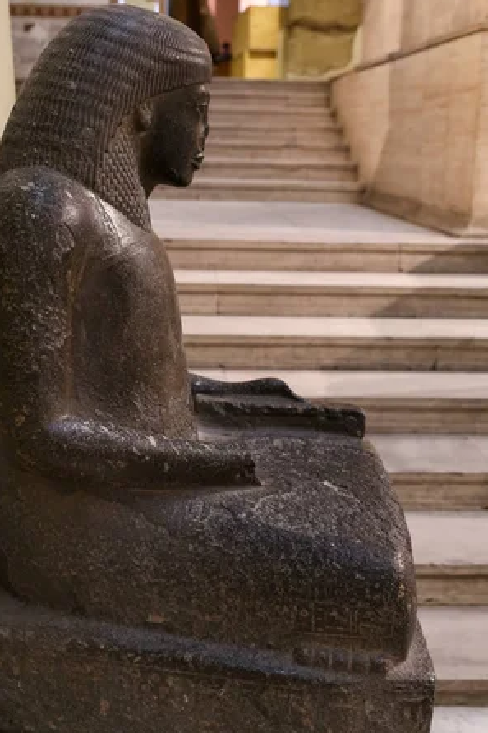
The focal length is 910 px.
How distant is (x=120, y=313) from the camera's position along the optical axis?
160 centimetres

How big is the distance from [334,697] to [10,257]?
89 cm

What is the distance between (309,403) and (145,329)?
57 centimetres

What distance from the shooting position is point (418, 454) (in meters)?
3.41

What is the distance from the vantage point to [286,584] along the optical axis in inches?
59.7

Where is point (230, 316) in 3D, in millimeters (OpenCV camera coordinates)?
(-62, -235, 4285)

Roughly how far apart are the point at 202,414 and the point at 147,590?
0.58 m

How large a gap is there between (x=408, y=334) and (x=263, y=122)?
4.41 meters

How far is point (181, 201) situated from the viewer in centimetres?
670

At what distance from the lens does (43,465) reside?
151 centimetres

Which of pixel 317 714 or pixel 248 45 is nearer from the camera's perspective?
pixel 317 714

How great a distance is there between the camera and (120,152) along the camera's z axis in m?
1.63

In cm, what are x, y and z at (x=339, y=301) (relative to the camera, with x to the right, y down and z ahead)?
(45, -31, 434)

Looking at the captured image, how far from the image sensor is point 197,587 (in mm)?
1543

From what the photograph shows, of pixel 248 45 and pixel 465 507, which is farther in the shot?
pixel 248 45

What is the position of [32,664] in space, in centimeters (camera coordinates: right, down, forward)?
(-37, 52, 159)

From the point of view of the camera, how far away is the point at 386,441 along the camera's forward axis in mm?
3523

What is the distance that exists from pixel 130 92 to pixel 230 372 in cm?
232

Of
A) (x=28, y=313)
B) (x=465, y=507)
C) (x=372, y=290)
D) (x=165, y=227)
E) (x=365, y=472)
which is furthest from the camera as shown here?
(x=165, y=227)

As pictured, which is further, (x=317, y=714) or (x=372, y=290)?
(x=372, y=290)

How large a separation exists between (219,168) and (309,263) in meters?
2.77

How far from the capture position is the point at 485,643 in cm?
274

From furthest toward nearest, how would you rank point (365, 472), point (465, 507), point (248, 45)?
point (248, 45)
point (465, 507)
point (365, 472)
